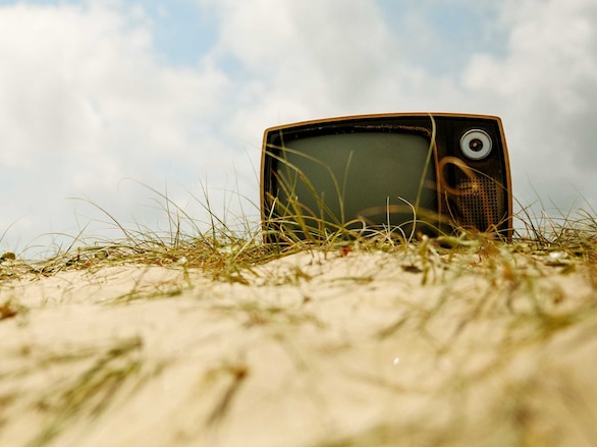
Question: How long do you think the wooden television casing located at (451, 167) is?
Options: 492 mm | 791 mm
Answer: 492 mm

Question: How much does the television set located at (386, 176) measure along its longest side?
Options: 3686 mm | 974 mm | 1895 mm | 501 mm
Answer: 501 mm

Question: What is the Euclidean distance between the wooden television casing located at (451, 167) and the television set located at (386, 176)?
Options: 32 mm | 64 mm | 128 mm
Answer: 128 mm

